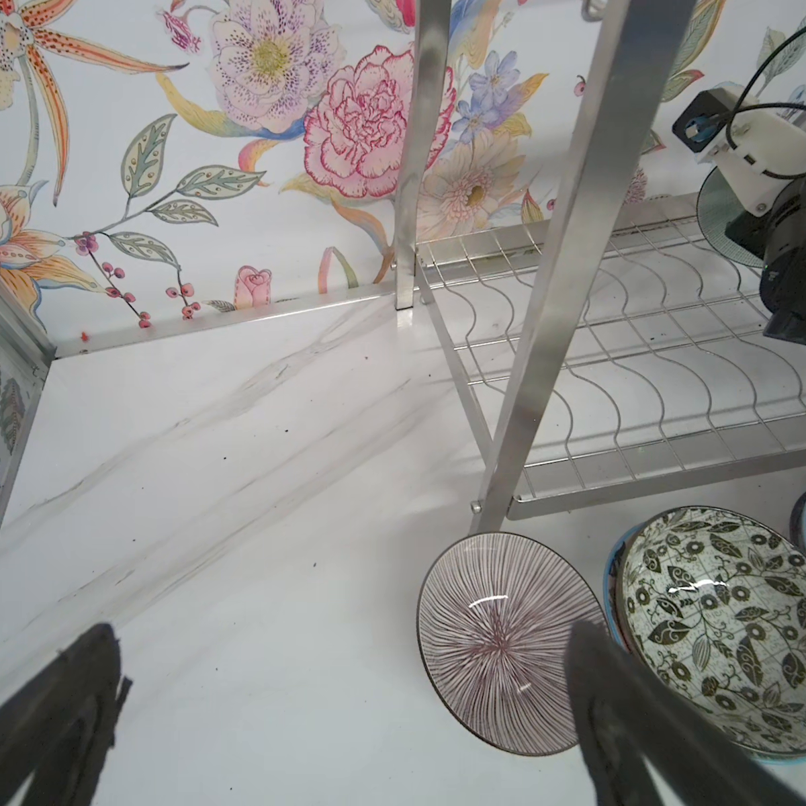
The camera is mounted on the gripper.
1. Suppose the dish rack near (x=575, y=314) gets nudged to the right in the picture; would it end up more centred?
No.
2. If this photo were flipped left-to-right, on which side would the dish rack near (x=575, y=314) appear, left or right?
Left.
